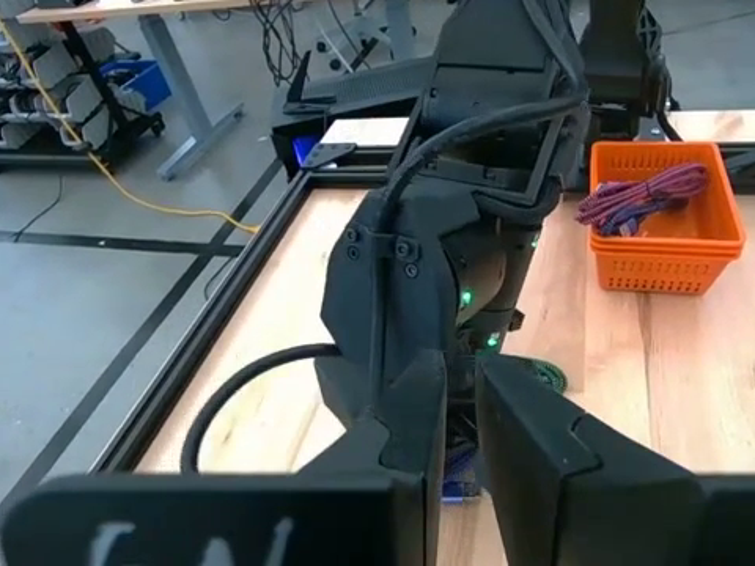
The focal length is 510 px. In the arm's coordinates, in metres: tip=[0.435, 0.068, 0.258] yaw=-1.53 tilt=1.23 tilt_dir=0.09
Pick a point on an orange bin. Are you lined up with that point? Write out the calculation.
Orange bin: at (669, 260)
Going straight down, the gripper lands: below the image
Error right in the image ≈ 0.170 m
Error up in the image ≈ 0.260 m
Image right, in the arm's axes = (cos(yaw), sin(yaw)) = (cos(-1.53), sin(-1.53)) = (0.041, -0.999)
Image up, in the arm's axes = (-sin(yaw), cos(yaw)) = (0.999, 0.041)
Move = error right × image right + error up × image up = 0.170 × (0.041, -0.999) + 0.260 × (0.999, 0.041) = (0.267, -0.159) m
New position = tip + move = (0.435, 0.068) + (0.267, -0.159) = (0.702, -0.091) m
Distance to move = √(0.267² + (-0.159)²) = 0.311 m
Lined up (within 0.02 m)? 0.311 ≥ 0.02, so no
